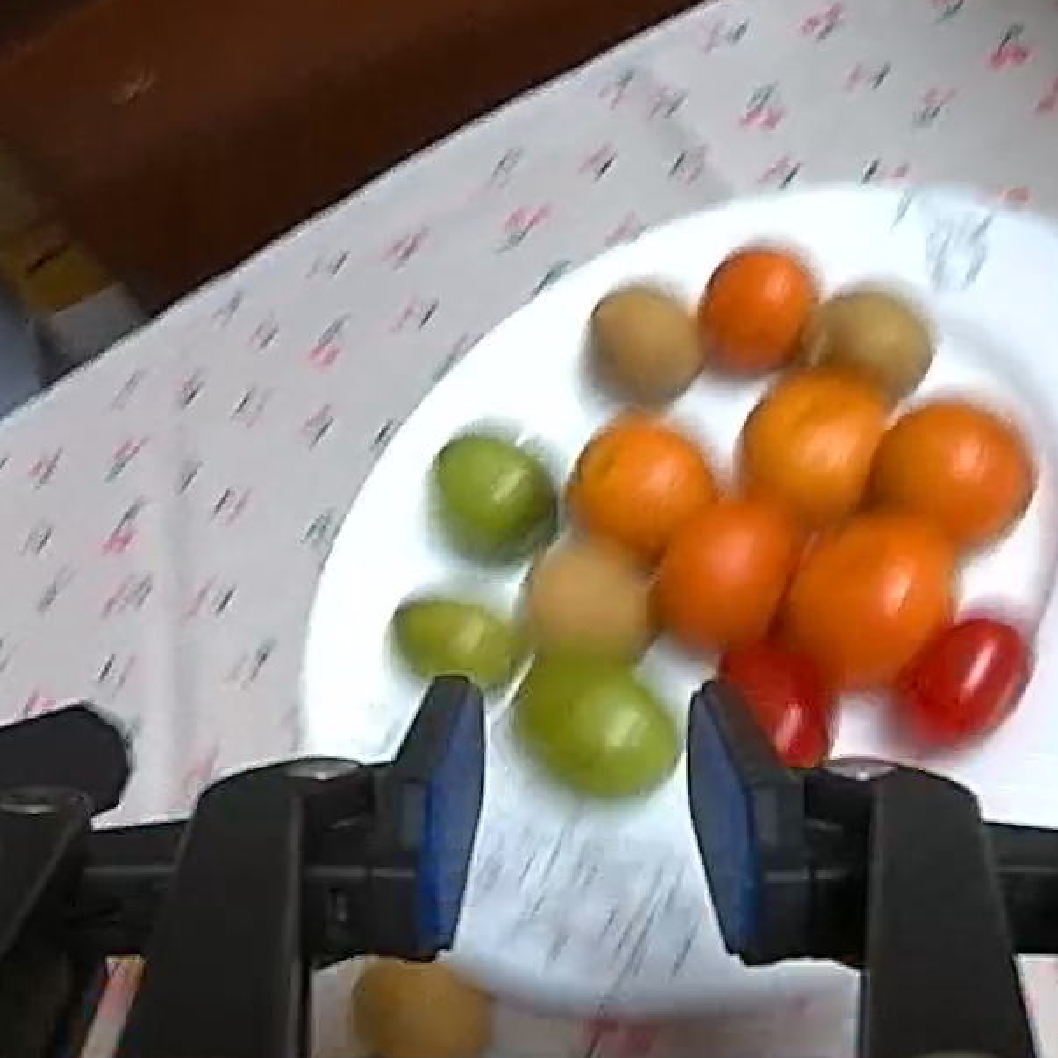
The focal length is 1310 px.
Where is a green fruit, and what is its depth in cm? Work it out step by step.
Location: (585, 714)
Edge pixels: (539, 661), (648, 789)
Size in pixels = √((648 - 539)² + (789 - 661)²) = 168 px
Physical size ≈ 3.3 cm
Depth = focal length · physical size / size in pixels = 1310 · 3.3 / 168 = 25.7 cm
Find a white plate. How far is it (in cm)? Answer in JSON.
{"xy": [585, 913], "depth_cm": 22.7}
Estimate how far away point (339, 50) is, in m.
0.465
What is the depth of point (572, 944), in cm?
22.2
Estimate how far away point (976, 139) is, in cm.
33.7
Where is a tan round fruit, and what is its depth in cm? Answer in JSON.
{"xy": [418, 1016], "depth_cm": 22.0}
